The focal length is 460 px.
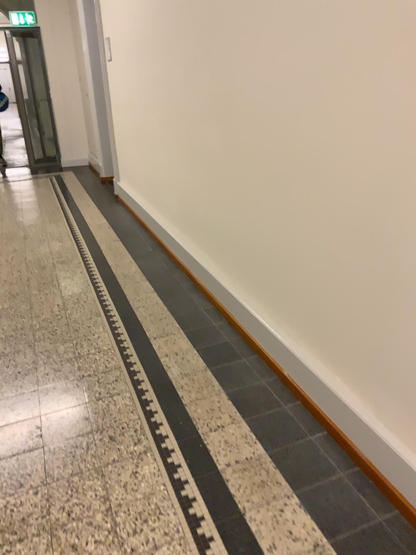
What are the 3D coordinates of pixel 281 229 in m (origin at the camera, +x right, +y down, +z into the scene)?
(0.33, -0.18, 2.04)

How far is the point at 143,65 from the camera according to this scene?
3.78 meters

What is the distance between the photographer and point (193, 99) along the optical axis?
110 inches

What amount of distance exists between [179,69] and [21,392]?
2121 millimetres

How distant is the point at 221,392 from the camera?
212cm

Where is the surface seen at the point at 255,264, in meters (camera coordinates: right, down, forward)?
(0.25, -0.04, 2.35)

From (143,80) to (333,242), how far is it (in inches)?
111

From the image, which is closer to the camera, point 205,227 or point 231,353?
point 231,353

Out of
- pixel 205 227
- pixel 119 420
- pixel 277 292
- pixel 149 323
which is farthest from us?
pixel 205 227

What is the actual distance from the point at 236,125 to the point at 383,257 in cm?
115

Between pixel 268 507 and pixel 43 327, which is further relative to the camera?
pixel 43 327

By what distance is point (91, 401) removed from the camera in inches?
82.6

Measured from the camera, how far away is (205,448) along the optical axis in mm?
1800

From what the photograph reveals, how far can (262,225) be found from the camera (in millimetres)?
2201

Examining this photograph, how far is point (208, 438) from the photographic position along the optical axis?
72.9 inches

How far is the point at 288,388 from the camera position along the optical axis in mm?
2121

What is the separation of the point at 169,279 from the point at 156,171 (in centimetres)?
111

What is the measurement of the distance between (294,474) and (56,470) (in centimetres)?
89

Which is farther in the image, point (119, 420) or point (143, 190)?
point (143, 190)

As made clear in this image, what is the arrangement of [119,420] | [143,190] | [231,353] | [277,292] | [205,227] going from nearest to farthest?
[119,420], [277,292], [231,353], [205,227], [143,190]

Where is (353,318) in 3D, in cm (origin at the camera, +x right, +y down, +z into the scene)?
(52, 17, 165)

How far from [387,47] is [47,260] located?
3163mm

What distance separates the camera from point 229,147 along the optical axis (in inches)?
94.2
